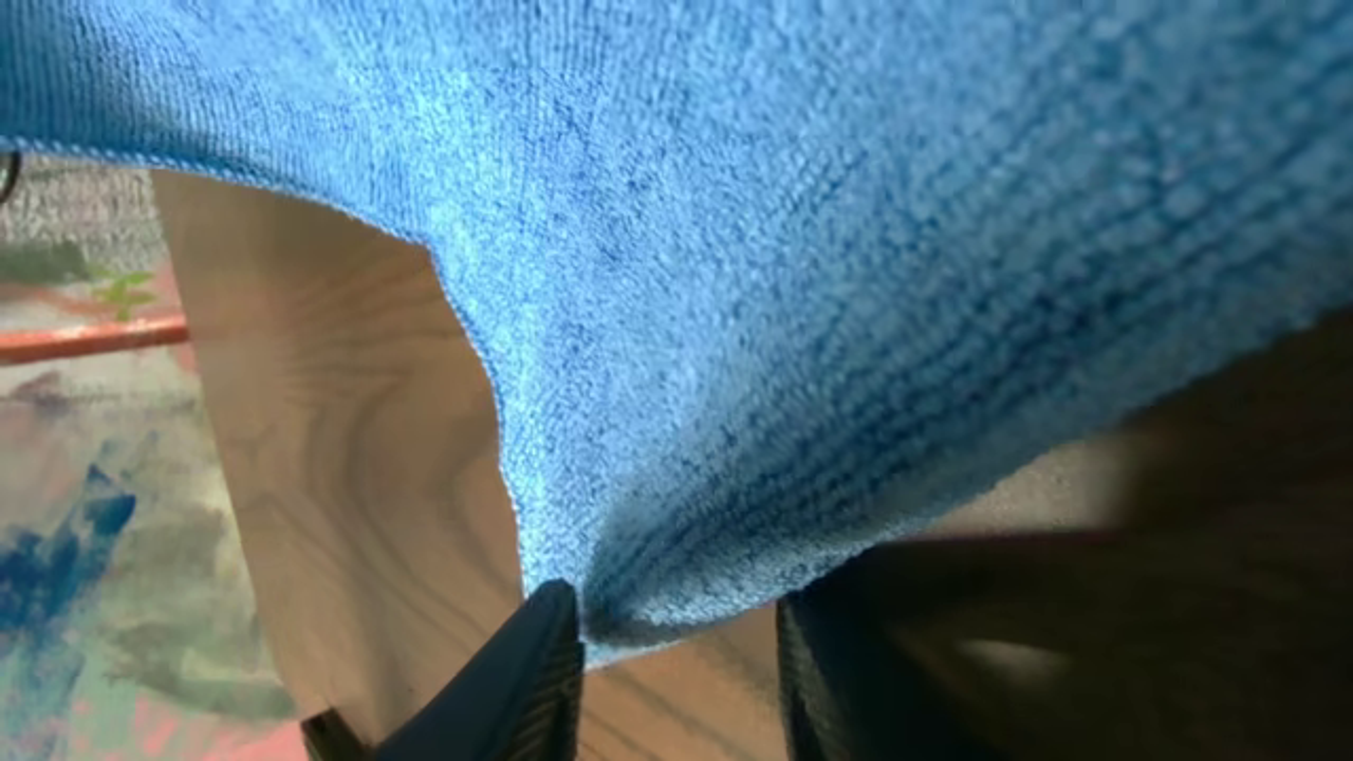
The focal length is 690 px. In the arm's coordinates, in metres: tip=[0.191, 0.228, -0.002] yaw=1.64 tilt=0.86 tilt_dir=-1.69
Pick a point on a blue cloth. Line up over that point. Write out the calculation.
Blue cloth: pixel (848, 239)
Going straight down, the gripper lands at: (690, 617)
Gap right in the picture ≈ 0.020 m
Gap up in the picture ≈ 0.054 m
Picture right, in the arm's axes = (cos(yaw), sin(yaw)) = (cos(1.64), sin(1.64)) = (-0.069, 0.998)
Picture up, in the arm's axes = (-sin(yaw), cos(yaw)) = (-0.998, -0.069)
Move = gap right × picture right + gap up × picture up = 0.020 × (-0.069, 0.998) + 0.054 × (-0.998, -0.069) = (-0.055, 0.016) m
New position = tip + move = (0.191, 0.228) + (-0.055, 0.016) = (0.136, 0.244) m
Length of the move = √((-0.055)² + 0.016²) = 0.057 m
Lined up to begin with (within 0.02 m)? 0.057 ≥ 0.02, so no
